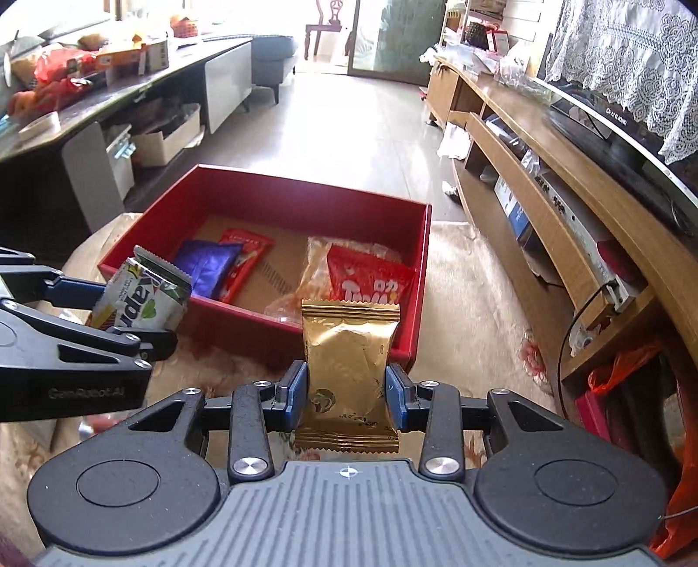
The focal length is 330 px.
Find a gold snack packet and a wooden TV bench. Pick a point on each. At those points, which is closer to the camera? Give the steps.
Gold snack packet: pixel (349, 362), depth ≈ 13.7 cm
Wooden TV bench: pixel (532, 200), depth ≈ 48.5 cm
Depths: 13.7 < 48.5
Closer to the camera: gold snack packet
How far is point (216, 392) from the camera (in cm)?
24.2
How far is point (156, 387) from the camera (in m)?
0.236
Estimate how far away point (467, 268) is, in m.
0.356
